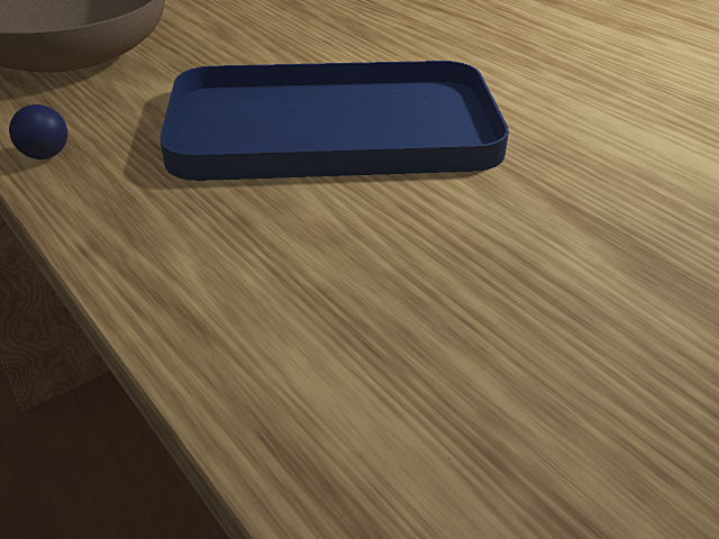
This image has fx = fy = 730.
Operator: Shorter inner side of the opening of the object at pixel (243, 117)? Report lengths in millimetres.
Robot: Approx. 160 mm
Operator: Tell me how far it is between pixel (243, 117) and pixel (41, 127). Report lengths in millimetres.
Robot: Approx. 167 mm
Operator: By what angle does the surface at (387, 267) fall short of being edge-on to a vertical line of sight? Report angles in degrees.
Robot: Approx. 90 degrees
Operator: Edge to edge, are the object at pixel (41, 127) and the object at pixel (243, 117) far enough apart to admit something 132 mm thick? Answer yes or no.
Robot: No
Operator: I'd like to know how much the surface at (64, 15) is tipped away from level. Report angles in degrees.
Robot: Approx. 30 degrees
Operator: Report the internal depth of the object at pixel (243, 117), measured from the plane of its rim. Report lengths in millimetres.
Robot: Approx. 20 mm
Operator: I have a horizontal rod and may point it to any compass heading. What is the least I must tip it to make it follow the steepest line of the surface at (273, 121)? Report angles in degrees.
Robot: Approx. 0 degrees
